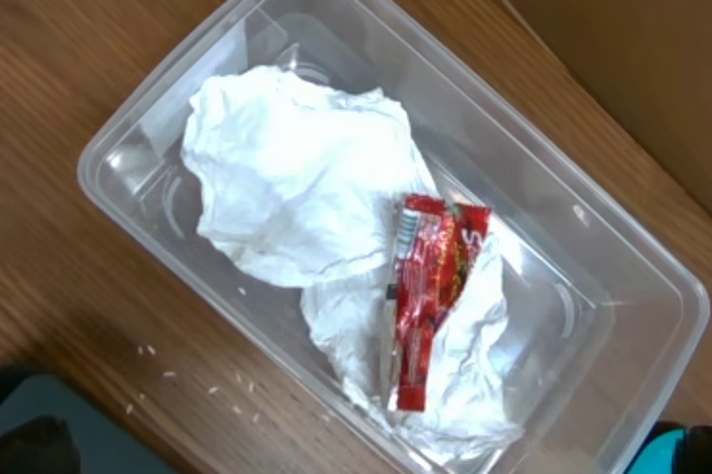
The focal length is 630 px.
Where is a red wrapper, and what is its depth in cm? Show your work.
Position in the image: (442, 229)
Edges: (408, 409), (447, 203)
Apparent size = √((447 - 408)² + (409 - 203)²) = 210 px
True size ≈ 13.2 cm
Distance = focal length × true size / apparent size = 630 × 13.2 / 210 = 39.6 cm
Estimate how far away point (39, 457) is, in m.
0.09
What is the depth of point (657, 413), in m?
0.34
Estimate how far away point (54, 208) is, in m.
0.39
